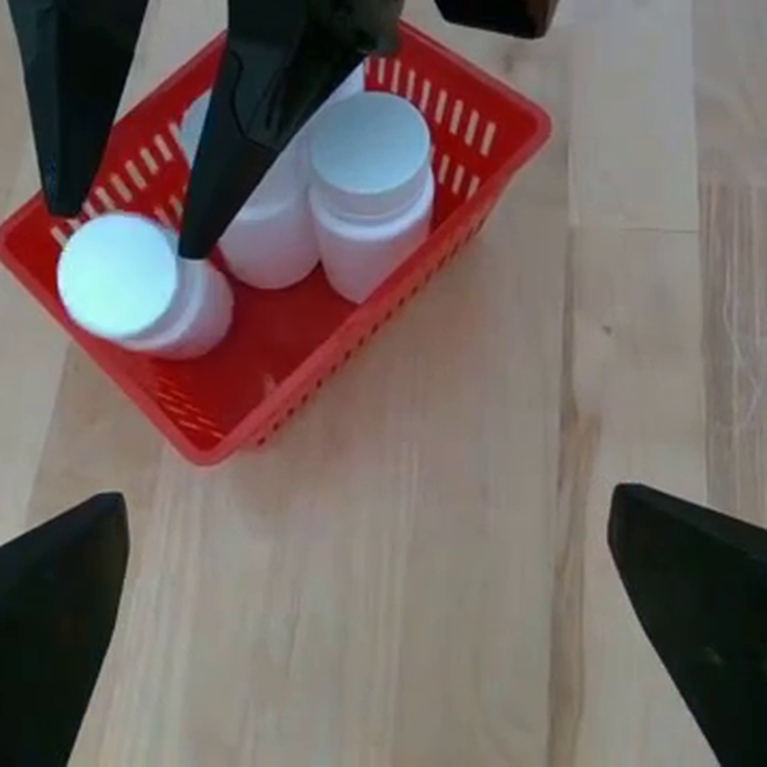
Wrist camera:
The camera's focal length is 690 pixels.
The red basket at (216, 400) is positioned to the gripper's left.
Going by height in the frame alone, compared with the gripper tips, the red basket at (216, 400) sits higher.
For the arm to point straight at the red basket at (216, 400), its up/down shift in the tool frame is 3.6 cm down.
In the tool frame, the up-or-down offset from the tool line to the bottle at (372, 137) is 5.6 cm up.
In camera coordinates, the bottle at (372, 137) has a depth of 19.8 cm.
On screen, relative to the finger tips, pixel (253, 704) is lower.
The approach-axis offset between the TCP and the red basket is 14.3 cm.
